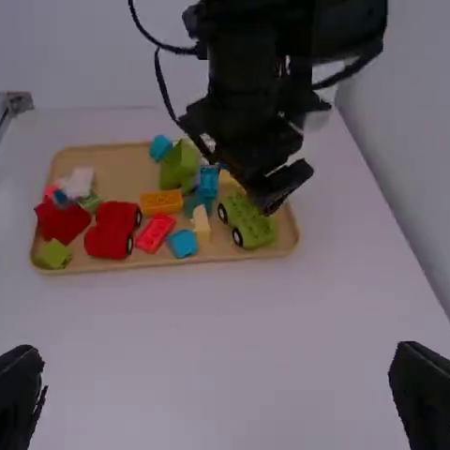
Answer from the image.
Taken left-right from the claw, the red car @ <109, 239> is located 5.8 in to the left.
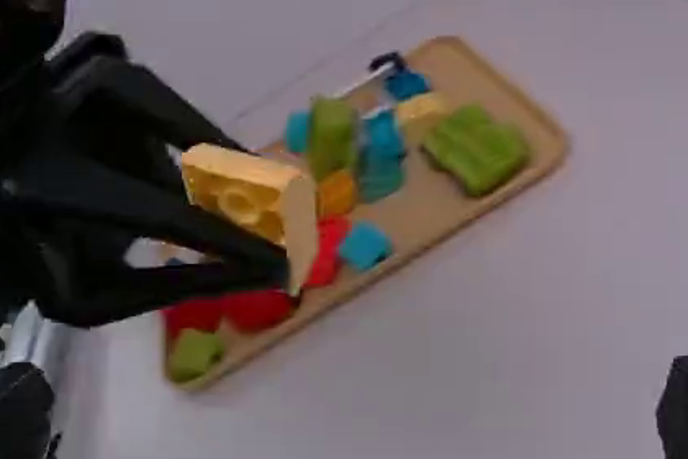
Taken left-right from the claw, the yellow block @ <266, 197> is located 1.0 in to the left.
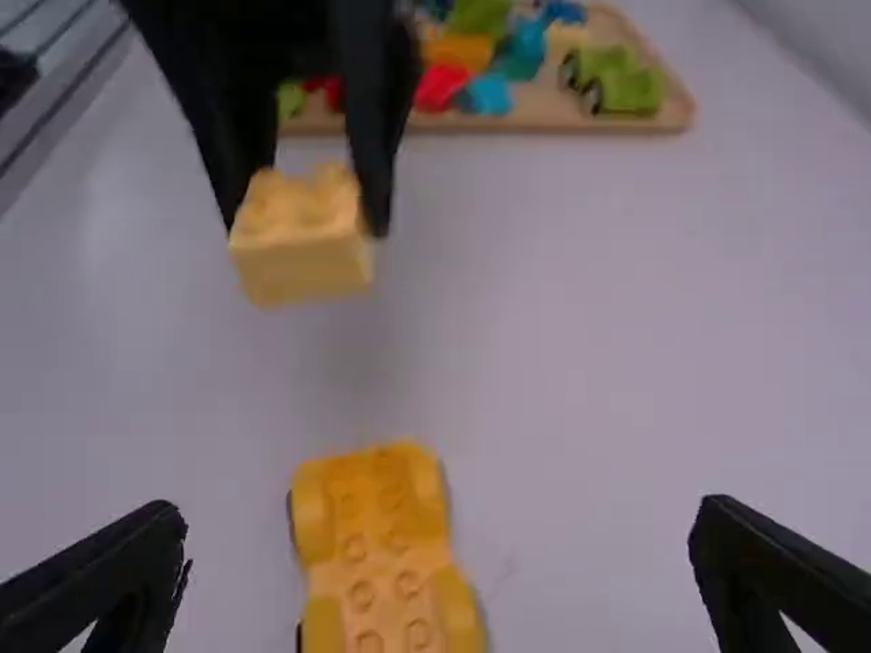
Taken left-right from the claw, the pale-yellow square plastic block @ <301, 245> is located 1.3 in to the left.
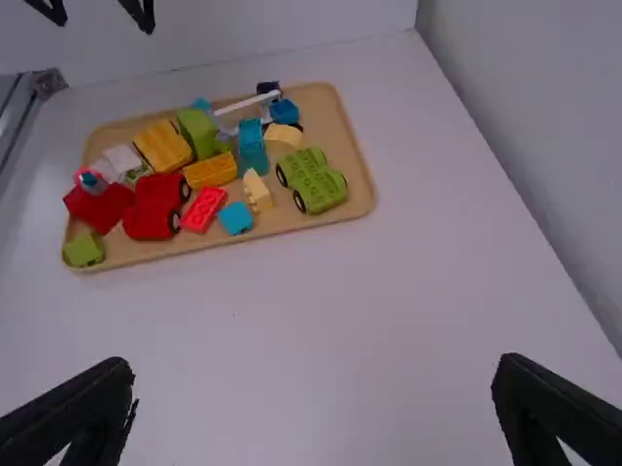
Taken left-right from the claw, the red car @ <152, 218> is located 7.4 in to the left.
